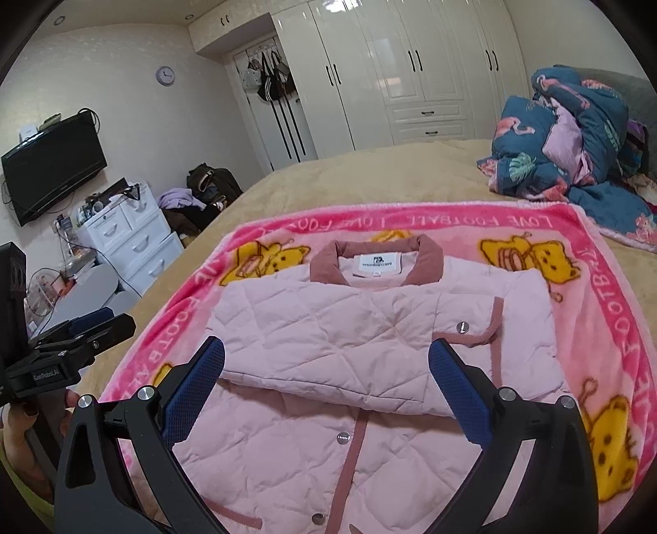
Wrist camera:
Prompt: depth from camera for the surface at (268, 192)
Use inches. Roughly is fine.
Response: ~46 inches

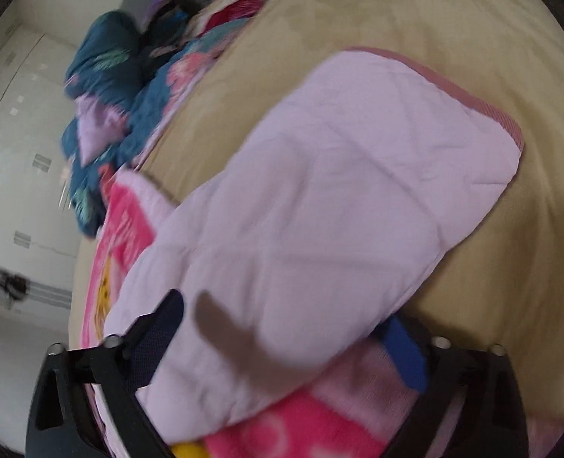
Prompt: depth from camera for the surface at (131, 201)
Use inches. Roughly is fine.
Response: ~15 inches

